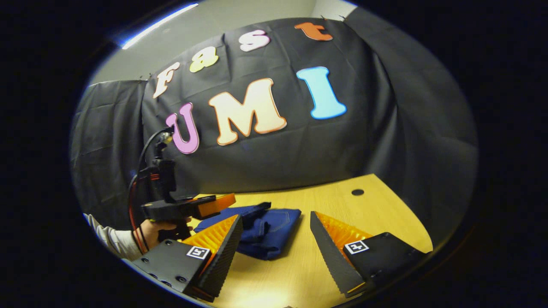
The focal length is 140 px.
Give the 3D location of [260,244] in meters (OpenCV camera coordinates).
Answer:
(-0.038, 0.264, 0.294)

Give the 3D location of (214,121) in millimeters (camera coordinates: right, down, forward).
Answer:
(-321, -219, 659)

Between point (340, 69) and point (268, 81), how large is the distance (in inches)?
14.69

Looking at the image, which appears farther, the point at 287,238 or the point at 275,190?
the point at 275,190

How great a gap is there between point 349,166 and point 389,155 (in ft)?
0.82

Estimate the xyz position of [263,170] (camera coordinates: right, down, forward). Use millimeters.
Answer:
(-54, 72, 676)

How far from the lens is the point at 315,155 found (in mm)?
607

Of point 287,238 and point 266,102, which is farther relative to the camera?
point 266,102

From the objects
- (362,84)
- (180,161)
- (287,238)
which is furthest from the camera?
(180,161)

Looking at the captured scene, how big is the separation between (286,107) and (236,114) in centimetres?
25.2

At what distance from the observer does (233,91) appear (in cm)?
61.8

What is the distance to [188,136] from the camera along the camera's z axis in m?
0.69

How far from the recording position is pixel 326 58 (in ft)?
1.58

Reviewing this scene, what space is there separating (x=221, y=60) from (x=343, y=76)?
68.7cm

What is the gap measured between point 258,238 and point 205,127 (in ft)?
2.17

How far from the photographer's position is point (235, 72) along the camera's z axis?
0.59 metres

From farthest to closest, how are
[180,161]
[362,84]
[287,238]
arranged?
1. [180,161]
2. [362,84]
3. [287,238]

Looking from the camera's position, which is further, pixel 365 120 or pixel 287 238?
pixel 365 120

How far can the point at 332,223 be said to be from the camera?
0.11 m

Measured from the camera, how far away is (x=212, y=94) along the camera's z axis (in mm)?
633

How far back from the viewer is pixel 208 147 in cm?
69.5

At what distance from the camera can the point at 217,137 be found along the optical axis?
674 millimetres

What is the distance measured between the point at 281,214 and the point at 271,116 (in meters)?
0.47
